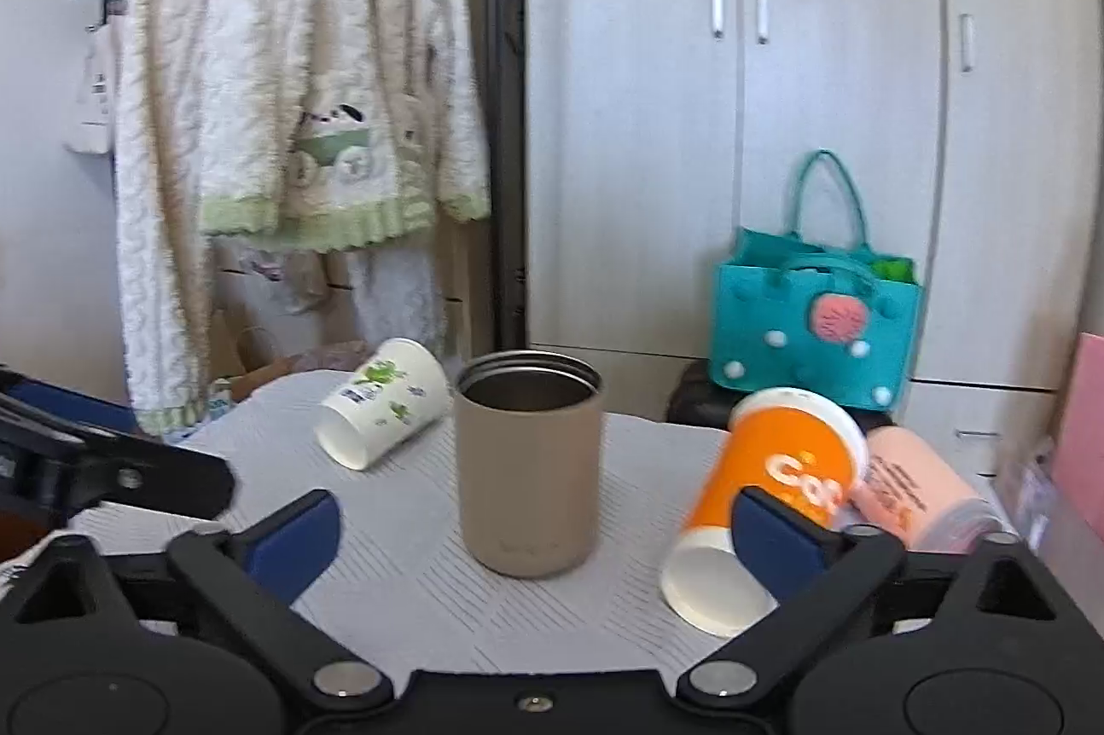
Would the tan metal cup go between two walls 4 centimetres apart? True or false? false
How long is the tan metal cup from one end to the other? approx. 12.0 centimetres
